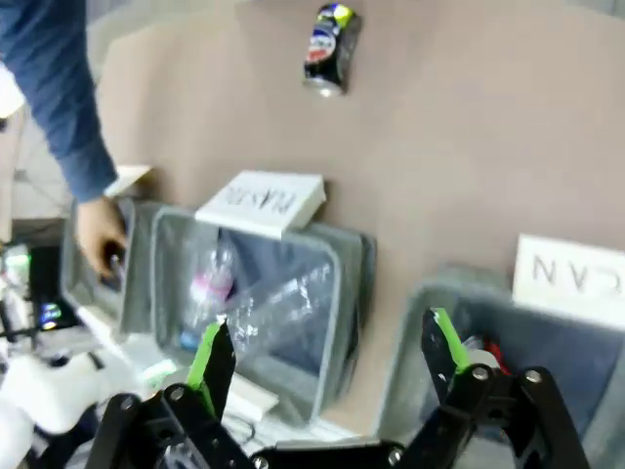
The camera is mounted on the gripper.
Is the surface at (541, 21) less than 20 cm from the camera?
No

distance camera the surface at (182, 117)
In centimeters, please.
Roughly 57 cm

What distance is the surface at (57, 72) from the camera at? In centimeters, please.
Roughly 32 cm

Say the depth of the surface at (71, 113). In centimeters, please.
Roughly 37 cm

